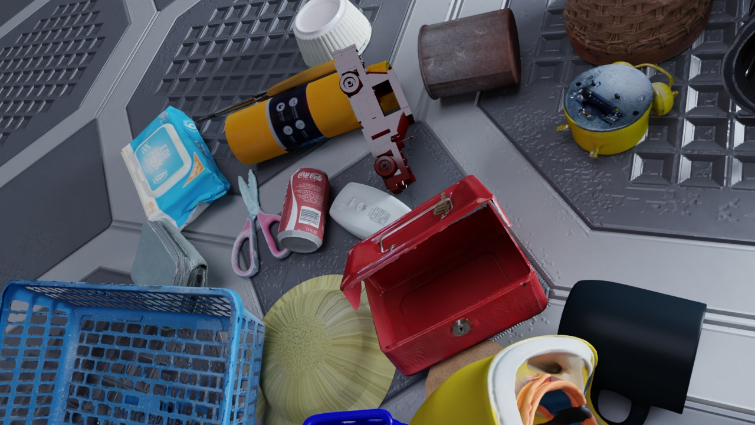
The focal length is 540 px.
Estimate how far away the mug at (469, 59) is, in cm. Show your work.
Opposite edges: (418, 62), (519, 43)
Actual span across the view ~ 12.4 cm
Span in pixels = sqrt((519 - 418)**2 + (62 - 43)**2) = 103 px
Distance = focal length * actual span / span in pixels = 540 * 12.4 / 103 = 65.0 cm
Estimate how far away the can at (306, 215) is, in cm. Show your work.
Opposite edges: (313, 168), (297, 253)
Actual span across the view ~ 10.5 cm
Span in pixels = sqrt((313 - 297)**2 + (253 - 168)**2) = 86 px
Distance = focal length * actual span / span in pixels = 540 * 10.5 / 86 = 65.9 cm
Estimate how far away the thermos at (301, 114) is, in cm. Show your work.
Opposite edges: (228, 145), (391, 88)
Actual span across the view ~ 22.9 cm
Span in pixels = sqrt((391 - 228)**2 + (145 - 88)**2) = 173 px
Distance = focal length * actual span / span in pixels = 540 * 22.9 / 173 = 71.5 cm
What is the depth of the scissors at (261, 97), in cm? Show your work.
Opposite edges: (195, 120), (334, 65)
Actual span across the view ~ 20.8 cm
Span in pixels = sqrt((334 - 195)**2 + (120 - 65)**2) = 149 px
Distance = focal length * actual span / span in pixels = 540 * 20.8 / 149 = 75.4 cm
